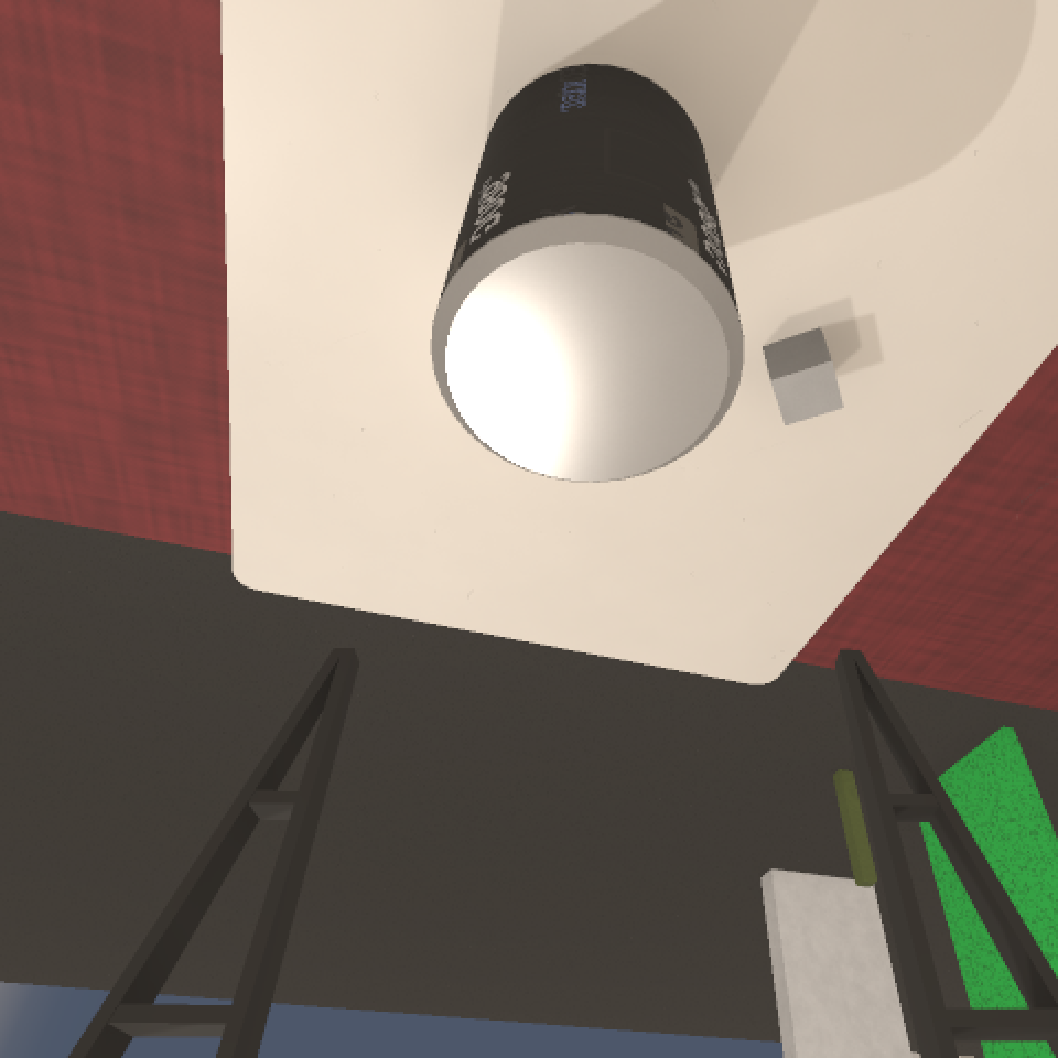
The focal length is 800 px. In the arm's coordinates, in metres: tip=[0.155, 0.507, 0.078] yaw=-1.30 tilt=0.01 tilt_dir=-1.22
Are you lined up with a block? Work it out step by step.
Block: at (803, 375)
Where the gripper would land: (601, 371)
Gap right in the image ≈ 0.072 m
Gap up in the image ≈ -0.062 m
Image right, in the arm's axes = (cos(yaw), sin(yaw)) = (cos(-1.30), sin(-1.30)) = (0.267, -0.964)
Image up, in the arm's axes = (-sin(yaw), cos(yaw)) = (0.964, 0.267)
Move = gap right × image right + gap up × image up = 0.072 × (0.267, -0.964) + (-0.062) × (0.964, 0.267) = (-0.041, -0.086) m
Goal = tip + move = (0.155, 0.507) + (-0.041, -0.086) = (0.114, 0.421) m
Distance to move = √((-0.041)² + (-0.086)²) = 0.095 m
Lined up (within 0.02 m)? 0.095 ≥ 0.02, so no
